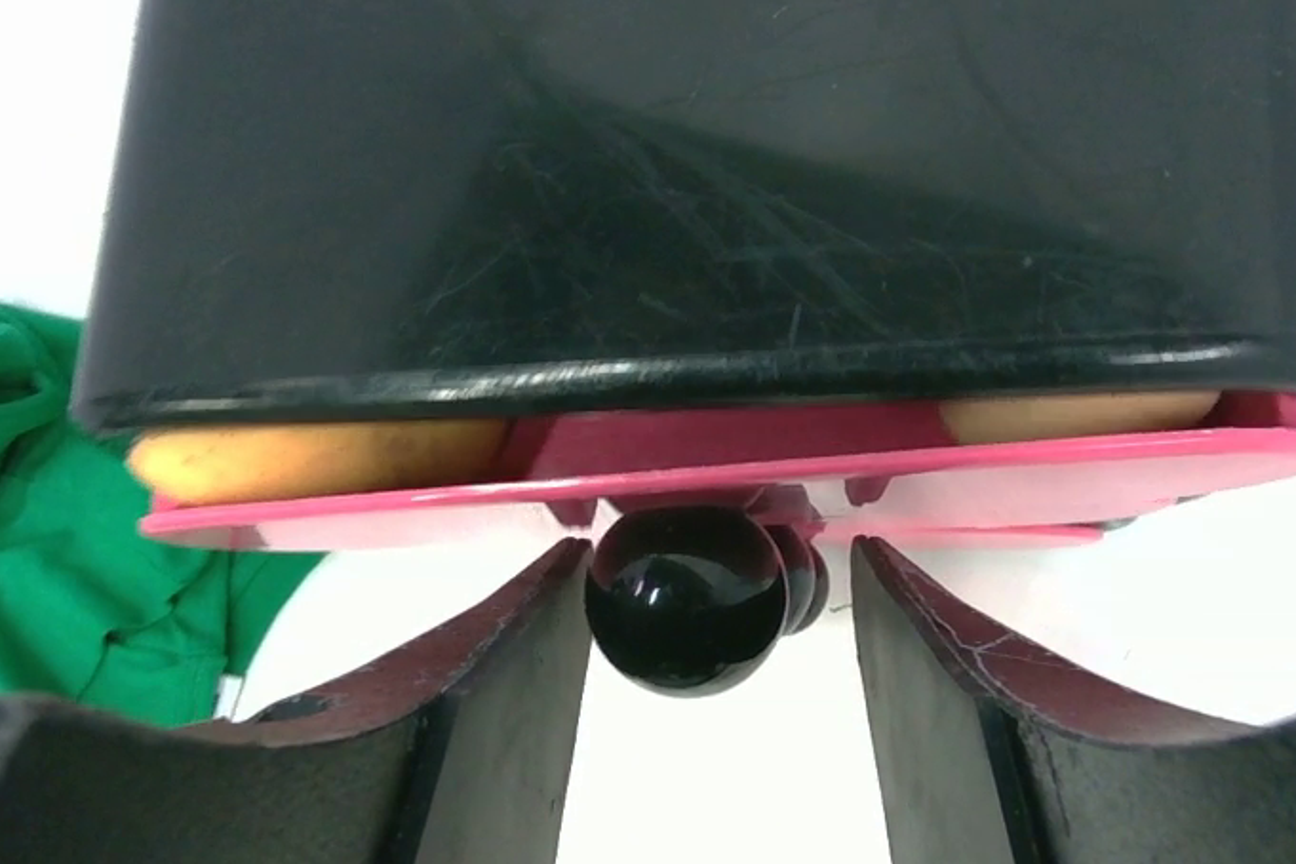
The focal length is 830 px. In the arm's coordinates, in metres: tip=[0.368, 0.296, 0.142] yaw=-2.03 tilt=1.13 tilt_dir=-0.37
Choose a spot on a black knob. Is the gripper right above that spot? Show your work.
Black knob: pixel (686, 606)
Going straight down, the gripper lands at: (717, 552)
Gap right in the image ≈ 0.001 m
Gap up in the image ≈ -0.012 m
Image right, in the arm's axes = (cos(yaw), sin(yaw)) = (cos(-2.03), sin(-2.03)) = (-0.443, -0.896)
Image up, in the arm's axes = (-sin(yaw), cos(yaw)) = (0.896, -0.443)
Move = gap right · image right + gap up · image up = 0.001 · (-0.443, -0.896) + (-0.012) · (0.896, -0.443) = (-0.011, 0.004) m
Target = tip + move = (0.368, 0.296) + (-0.011, 0.004) = (0.357, 0.300) m
Length of the move = √((-0.011)² + 0.004²) = 0.012 m
Lined up (within 0.02 m)? 0.012 < 0.02, so yes
